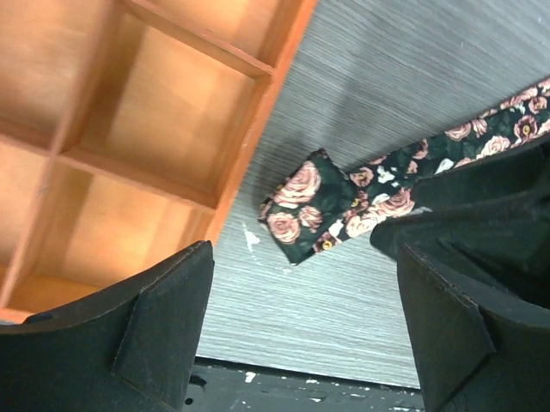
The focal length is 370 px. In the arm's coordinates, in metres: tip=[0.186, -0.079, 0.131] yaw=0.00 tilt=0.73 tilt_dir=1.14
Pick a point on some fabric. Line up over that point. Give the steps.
Fabric: at (329, 203)
Going straight down, the gripper lands at: (246, 198)
Gap right in the picture ≈ 0.037 m
Gap up in the picture ≈ 0.005 m
Picture right, in the arm's axes = (cos(yaw), sin(yaw)) = (cos(0.00), sin(0.00)) = (1.000, 0.000)
Picture up, in the arm's axes = (-sin(yaw), cos(yaw)) = (0.000, 1.000)
Move = gap right × picture right + gap up × picture up = 0.037 × (1.000, 0.000) + 0.005 × (0.000, 1.000) = (0.037, 0.005) m
Goal = tip + move = (0.186, -0.079) + (0.037, 0.005) = (0.223, -0.074) m
Length of the move = √(0.037² + 0.005²) = 0.037 m
Lined up before moving (within 0.02 m)? 0.037 ≥ 0.02, so no
